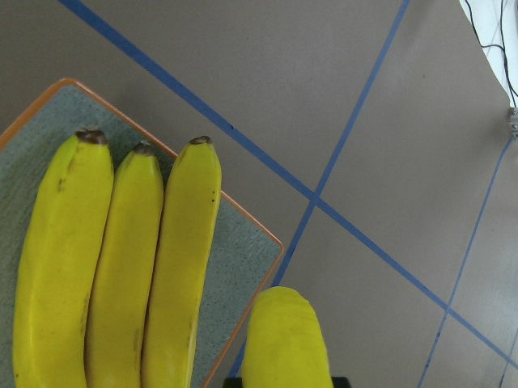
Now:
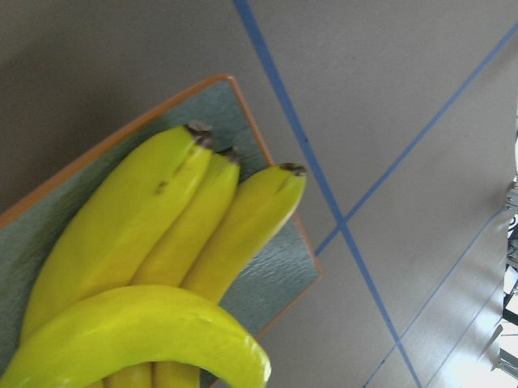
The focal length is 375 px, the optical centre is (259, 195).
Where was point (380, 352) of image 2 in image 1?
[429, 325]
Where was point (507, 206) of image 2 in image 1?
[516, 134]
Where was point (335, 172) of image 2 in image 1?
[281, 149]
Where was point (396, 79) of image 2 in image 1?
[310, 43]
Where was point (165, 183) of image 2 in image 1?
moved
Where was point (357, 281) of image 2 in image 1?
[362, 254]
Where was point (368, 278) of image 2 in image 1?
[375, 248]
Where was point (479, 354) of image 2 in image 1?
out of view
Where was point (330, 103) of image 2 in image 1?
[244, 85]
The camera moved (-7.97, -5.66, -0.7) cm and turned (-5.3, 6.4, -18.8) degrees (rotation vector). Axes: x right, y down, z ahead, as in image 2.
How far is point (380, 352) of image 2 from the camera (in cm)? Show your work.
In image 1: (429, 325)
Lens distortion: small
Without the rotation = (429, 325) rotated by (5.3, -6.4, 18.8) degrees = (336, 322)
Parallax in x = 336 - 380 = -44 px
Pixels from centre = 336 - 259 = 77 px
Depth = (focal length × move right - pixels from centre × move ahead) / parallax = (375 × (-7.97) - 77 × (-0.7)) / (-44) = (-2988.75 - (-53.9)) / (-44) = -2934.85 / (-44) = 66.7 cm
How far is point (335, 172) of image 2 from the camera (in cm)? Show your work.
In image 1: (281, 149)
Lens distortion: small
Without the rotation = (281, 149) rotated by (5.3, -6.4, 18.8) degrees = (259, 117)
Parallax in x = 259 - 335 = -76 px
Pixels from centre = 259 - 259 = 0 px
Depth = (focal length × move right - pixels from centre × move ahead) / parallax = (375 × (-7.97) - 0 × (-0.7)) / (-76) = (-2988.75 - 0) / (-76) = -2988.75 / (-76) = 39.3 cm
